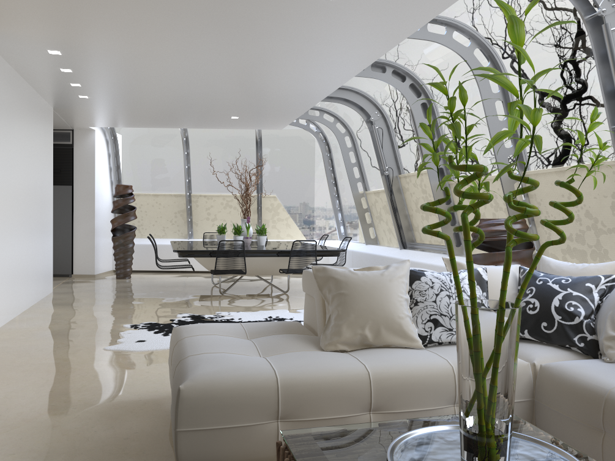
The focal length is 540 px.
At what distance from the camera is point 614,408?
2363 mm

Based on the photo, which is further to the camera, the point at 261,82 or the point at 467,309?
the point at 261,82

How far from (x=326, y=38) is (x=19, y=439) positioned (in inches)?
159

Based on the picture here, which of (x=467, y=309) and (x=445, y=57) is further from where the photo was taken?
(x=445, y=57)

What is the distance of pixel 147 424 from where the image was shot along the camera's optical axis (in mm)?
3146

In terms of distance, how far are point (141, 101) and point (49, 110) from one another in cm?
154

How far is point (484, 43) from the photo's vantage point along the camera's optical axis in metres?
5.59

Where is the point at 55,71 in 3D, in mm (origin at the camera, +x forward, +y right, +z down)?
(6397, -2961, -1869)

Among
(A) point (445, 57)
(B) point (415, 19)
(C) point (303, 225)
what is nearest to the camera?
(B) point (415, 19)

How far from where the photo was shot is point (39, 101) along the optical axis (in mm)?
7613

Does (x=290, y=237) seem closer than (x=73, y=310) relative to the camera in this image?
No

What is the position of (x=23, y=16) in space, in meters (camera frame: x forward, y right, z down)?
(4.64, -2.42, -1.83)

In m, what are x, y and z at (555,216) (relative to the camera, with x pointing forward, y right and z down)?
(5.47, 2.50, -0.14)

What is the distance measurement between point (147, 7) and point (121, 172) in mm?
7892

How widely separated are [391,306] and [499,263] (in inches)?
84.0

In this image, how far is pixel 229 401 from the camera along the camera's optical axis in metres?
2.45

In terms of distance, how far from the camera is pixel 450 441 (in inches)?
75.4

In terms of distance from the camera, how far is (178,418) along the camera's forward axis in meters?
2.39

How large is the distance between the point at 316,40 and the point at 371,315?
312 centimetres

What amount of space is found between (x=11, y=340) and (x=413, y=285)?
4045mm

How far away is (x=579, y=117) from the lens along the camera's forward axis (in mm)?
4906

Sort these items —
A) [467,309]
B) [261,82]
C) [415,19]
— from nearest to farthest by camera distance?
[467,309], [415,19], [261,82]

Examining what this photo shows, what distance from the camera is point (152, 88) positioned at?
7.19 m
